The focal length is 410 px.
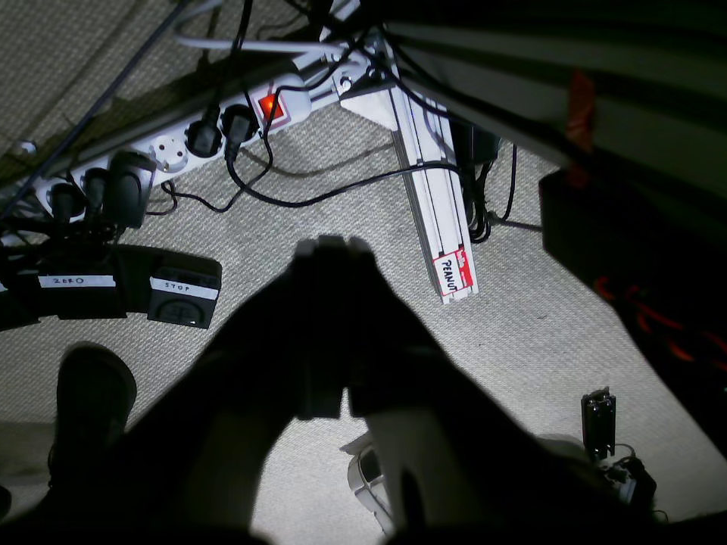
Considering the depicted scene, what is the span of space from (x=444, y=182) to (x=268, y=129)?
18.1 centimetres

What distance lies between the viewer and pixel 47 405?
56.5cm

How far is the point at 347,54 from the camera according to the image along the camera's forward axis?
350mm

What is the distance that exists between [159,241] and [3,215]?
151 mm

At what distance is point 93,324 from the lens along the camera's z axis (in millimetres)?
510

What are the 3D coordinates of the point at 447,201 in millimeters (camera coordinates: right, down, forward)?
(86, -74, 440)

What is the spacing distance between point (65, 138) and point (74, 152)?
48 mm

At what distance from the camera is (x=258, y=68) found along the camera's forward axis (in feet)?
1.19

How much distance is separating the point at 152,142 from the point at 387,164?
9.49 inches

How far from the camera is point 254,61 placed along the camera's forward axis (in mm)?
368

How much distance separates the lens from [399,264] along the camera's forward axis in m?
0.54

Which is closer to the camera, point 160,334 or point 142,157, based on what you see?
point 142,157

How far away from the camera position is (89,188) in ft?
1.20

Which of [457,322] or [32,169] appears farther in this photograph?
[457,322]

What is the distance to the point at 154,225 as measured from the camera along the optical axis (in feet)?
1.48

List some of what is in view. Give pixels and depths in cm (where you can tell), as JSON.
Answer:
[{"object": "shoe", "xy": [93, 395], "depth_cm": 52.3}, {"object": "aluminium leg", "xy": [441, 204]}, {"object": "power strip", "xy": [175, 146], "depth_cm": 37.1}]

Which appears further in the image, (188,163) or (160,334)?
(160,334)

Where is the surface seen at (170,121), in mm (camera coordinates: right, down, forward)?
(-177, -139, 365)
